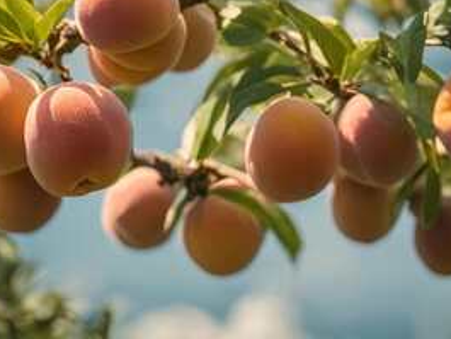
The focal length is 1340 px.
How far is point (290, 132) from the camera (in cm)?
82.6
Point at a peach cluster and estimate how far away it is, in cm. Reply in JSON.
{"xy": [36, 142], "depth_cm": 77.5}
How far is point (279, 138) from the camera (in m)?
0.828
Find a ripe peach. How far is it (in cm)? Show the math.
Location: (77, 138)
Endpoints: (63, 195), (89, 84)
Size in the image = sqrt((89 - 63)^2 + (195 - 84)^2) = 114 px
Physical size ≈ 6.6 cm
Depth = focal length * physical size / size in the image = 1340 * 6.6 / 114 = 77.6 cm
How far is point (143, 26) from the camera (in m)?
0.801
